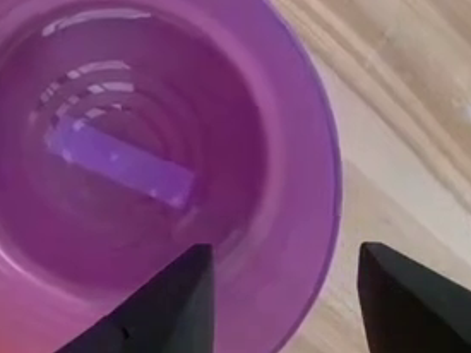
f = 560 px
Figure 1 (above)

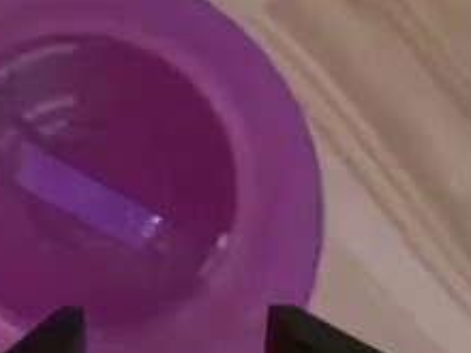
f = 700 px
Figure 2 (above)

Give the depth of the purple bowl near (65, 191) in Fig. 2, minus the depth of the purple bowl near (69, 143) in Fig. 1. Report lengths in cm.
3.2
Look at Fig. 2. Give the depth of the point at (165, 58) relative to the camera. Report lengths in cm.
19.8
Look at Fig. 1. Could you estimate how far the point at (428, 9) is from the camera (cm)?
16.0
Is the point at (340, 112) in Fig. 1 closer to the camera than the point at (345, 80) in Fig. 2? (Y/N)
Y.
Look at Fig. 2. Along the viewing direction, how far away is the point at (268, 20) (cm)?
20.1
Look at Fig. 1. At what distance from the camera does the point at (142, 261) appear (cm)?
17.7
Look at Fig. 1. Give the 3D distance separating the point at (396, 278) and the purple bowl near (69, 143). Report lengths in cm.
11.5
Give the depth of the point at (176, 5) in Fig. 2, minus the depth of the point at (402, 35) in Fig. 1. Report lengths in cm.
3.4
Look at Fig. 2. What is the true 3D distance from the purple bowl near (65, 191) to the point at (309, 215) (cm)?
7.2
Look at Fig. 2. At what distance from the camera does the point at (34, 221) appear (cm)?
20.1
